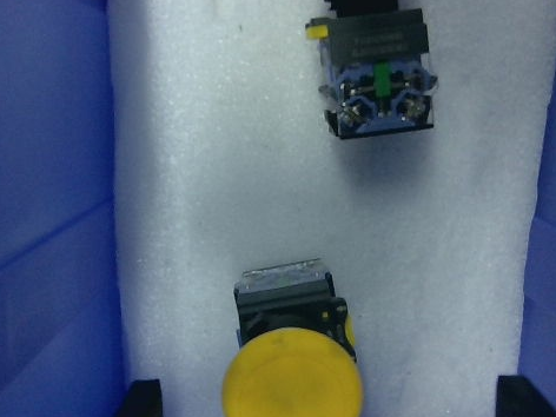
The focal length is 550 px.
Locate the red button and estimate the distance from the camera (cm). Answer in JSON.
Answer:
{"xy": [374, 65], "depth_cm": 17.7}

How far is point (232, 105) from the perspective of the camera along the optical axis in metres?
0.21

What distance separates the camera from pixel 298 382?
0.479 feet

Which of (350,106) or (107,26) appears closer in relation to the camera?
(350,106)

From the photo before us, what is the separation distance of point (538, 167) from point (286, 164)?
0.10m

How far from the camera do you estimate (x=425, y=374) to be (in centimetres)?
23.1

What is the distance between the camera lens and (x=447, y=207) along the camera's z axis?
0.713 feet

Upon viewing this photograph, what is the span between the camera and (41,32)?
155mm

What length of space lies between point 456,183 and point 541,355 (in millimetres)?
75

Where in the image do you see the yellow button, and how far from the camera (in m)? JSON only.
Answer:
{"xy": [291, 402], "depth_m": 0.147}

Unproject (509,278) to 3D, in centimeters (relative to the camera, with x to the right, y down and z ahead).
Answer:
(9.4, 2.9, 22.3)

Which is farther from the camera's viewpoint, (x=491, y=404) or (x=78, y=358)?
(x=491, y=404)

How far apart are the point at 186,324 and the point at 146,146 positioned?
0.07 metres

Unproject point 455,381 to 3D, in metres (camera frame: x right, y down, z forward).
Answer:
(0.075, 0.073, 0.231)

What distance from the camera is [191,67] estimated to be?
0.676ft

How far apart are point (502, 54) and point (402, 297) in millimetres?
103

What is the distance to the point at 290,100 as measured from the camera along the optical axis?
209mm

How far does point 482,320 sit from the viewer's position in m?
0.23

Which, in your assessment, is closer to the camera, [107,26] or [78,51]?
[78,51]
